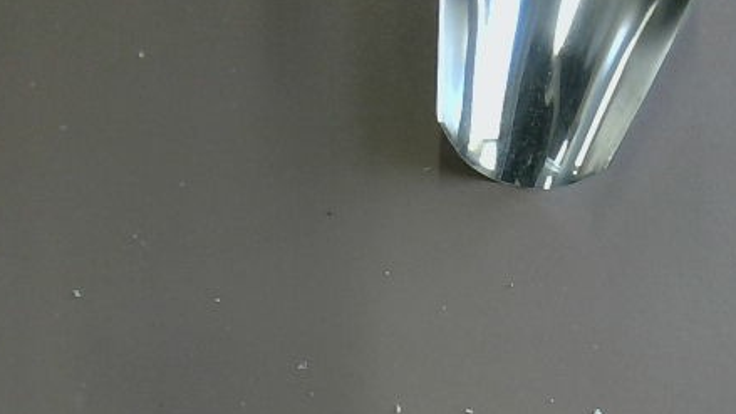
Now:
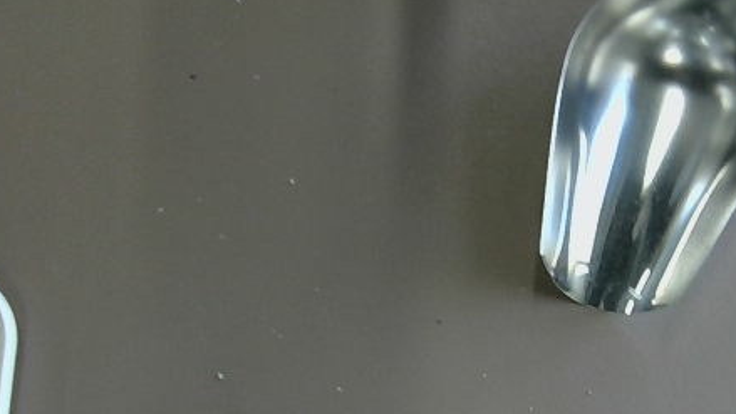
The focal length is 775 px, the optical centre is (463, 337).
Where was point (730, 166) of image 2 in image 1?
[659, 3]
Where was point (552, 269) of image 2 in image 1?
[455, 141]
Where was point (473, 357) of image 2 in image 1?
[373, 254]
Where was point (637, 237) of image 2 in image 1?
[553, 98]
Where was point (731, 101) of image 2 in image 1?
out of view
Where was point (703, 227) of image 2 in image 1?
[631, 76]
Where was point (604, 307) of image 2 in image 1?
[521, 183]
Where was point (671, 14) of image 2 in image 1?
out of view
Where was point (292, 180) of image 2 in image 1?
[141, 53]
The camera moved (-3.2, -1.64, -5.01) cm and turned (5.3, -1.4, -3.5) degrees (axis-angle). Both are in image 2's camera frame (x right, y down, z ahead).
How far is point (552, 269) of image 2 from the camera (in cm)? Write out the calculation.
Match in image 1: (455, 141)
Lens distortion: small
Without the rotation = (455, 141) rotated by (-5.3, 1.4, 3.5) degrees = (484, 216)
Shift in x = 484 - 552 = -68 px
Pixels from centre = 484 - 463 = 21 px
Depth = (focal length × move right - pixels from centre × move ahead) / shift = (775 × (-3.2) - 21 × (-5.01)) / (-68) = (-2480 - (-105.21)) / (-68) = -2374.79 / (-68) = 34.9 cm
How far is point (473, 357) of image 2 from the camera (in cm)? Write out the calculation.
Match in image 1: (373, 254)
Lens distortion: small
Without the rotation = (373, 254) rotated by (-5.3, 1.4, 3.5) degrees = (396, 321)
Shift in x = 396 - 473 = -77 px
Pixels from centre = 396 - 463 = -67 px
Depth = (focal length × move right - pixels from centre × move ahead) / shift = (775 × (-3.2) - (-67) × (-5.01)) / (-77) = (-2480 - 335.67) / (-77) = -2815.67 / (-77) = 36.6 cm
